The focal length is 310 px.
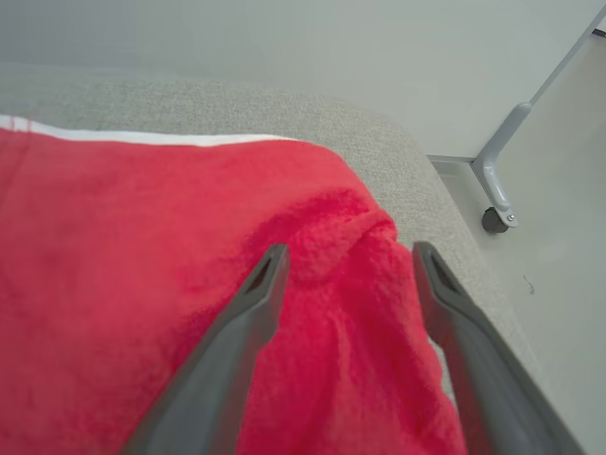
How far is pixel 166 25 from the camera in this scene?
0.43m

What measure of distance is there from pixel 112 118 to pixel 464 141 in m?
0.72

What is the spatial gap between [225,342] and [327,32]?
514mm

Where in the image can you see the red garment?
(91,253)

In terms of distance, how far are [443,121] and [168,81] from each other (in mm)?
594

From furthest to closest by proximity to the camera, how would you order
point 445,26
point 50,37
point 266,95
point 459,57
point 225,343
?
point 459,57
point 445,26
point 50,37
point 266,95
point 225,343

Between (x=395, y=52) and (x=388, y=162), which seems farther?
(x=395, y=52)

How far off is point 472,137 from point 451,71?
8.07 inches

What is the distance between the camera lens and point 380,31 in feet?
1.57

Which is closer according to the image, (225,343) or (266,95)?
(225,343)

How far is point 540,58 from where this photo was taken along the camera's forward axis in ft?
1.81

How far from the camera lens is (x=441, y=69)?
546 mm

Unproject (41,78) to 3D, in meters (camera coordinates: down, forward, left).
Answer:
(-0.102, 0.224, 0.178)

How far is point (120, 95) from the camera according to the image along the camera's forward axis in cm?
22.4

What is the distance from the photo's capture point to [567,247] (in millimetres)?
659

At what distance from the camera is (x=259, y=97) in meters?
0.27

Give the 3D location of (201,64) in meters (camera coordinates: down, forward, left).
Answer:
(-0.244, 0.479, 0.150)

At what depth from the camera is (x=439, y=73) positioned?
555mm
